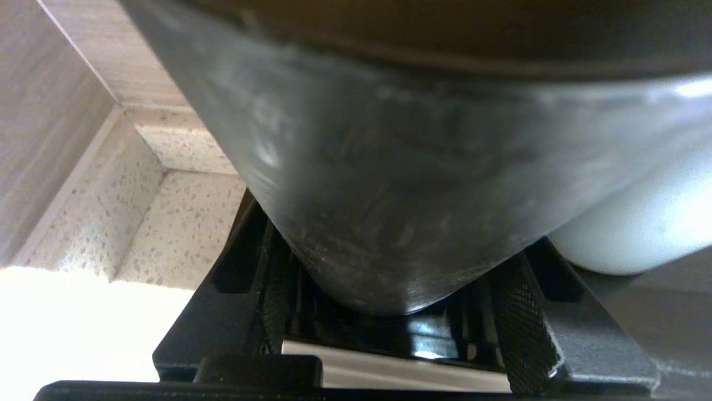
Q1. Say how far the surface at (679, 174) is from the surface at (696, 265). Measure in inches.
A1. 2.8 in.

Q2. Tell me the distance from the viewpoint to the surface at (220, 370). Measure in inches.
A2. 2.5 in.

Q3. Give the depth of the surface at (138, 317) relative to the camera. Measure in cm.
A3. 19.0 cm.

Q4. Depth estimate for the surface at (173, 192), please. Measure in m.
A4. 0.231 m.

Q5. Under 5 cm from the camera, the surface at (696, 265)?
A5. No.

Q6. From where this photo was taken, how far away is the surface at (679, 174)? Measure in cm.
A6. 8.4 cm.

